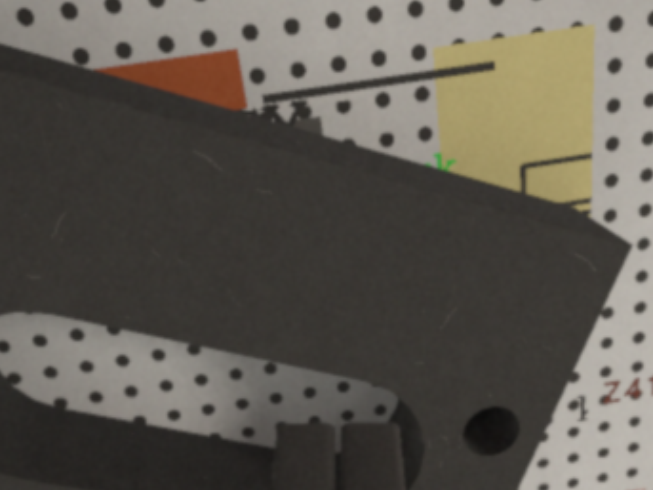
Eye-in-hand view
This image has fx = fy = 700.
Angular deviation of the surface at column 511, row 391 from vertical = 90 deg
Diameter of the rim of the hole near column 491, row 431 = 1.5 centimetres
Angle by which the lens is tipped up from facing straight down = 19 deg
